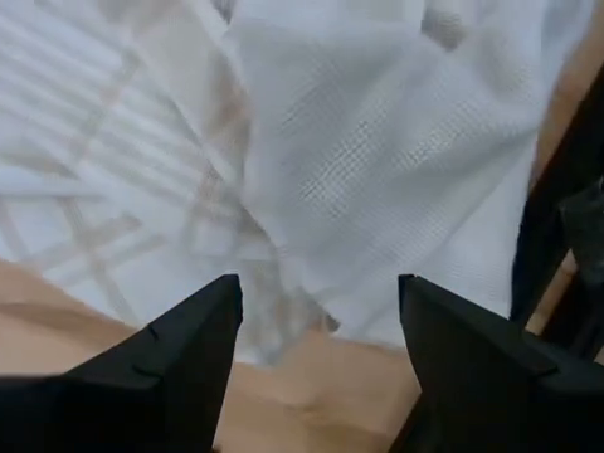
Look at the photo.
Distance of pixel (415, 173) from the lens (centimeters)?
about 12.9 centimeters
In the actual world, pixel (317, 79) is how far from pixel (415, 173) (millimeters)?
about 42 millimeters
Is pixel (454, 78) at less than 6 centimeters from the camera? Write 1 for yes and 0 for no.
0
